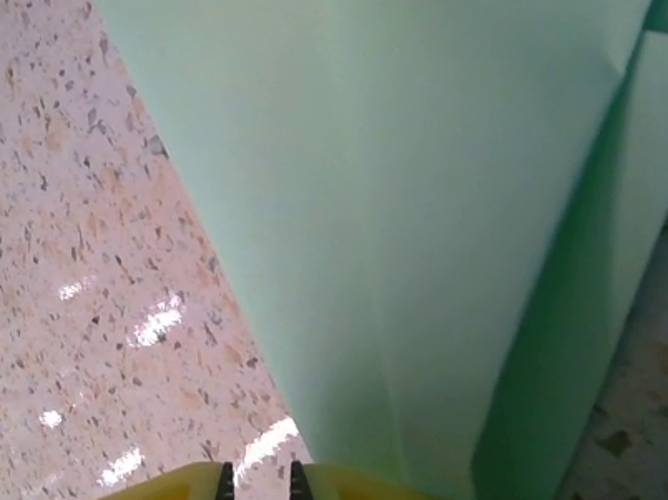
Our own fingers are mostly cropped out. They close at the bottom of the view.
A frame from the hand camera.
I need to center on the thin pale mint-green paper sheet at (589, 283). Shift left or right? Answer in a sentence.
To reach the thin pale mint-green paper sheet at (589, 283), the hand has to go right.

